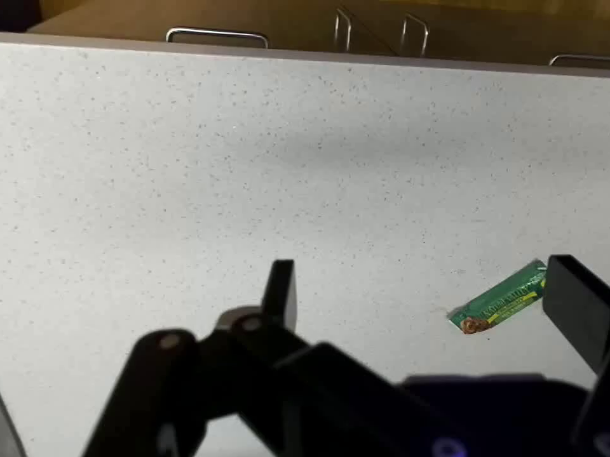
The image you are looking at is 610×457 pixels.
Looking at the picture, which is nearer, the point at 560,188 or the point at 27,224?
the point at 27,224

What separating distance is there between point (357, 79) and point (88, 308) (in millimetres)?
371

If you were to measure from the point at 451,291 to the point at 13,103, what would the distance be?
480 millimetres

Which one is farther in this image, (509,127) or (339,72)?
(509,127)

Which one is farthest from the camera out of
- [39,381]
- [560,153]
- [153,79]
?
[39,381]

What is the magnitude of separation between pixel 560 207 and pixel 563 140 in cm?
8.4

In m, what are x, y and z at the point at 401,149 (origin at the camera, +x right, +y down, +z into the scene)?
(0.094, -0.077, 0.445)

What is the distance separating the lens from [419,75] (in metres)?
0.407

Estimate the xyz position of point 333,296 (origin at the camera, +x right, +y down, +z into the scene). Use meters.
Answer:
(0.034, 0.079, 0.539)

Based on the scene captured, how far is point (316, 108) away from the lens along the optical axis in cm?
41.5

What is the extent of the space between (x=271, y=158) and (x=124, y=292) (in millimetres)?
220

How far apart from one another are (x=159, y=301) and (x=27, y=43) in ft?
0.896

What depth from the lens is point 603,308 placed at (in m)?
0.120

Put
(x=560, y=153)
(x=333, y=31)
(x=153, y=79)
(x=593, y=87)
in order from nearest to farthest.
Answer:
(x=153, y=79)
(x=593, y=87)
(x=560, y=153)
(x=333, y=31)

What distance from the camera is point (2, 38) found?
373 millimetres

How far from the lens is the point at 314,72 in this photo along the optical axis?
1.303ft

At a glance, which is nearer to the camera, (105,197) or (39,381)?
(105,197)

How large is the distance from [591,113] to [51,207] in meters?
0.527

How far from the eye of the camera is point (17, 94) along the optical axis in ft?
1.274

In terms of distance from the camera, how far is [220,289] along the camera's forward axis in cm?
51.8

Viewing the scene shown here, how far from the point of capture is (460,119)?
0.433 m

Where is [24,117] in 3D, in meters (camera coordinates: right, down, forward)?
(-0.232, -0.093, 0.398)

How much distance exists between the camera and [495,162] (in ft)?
1.516
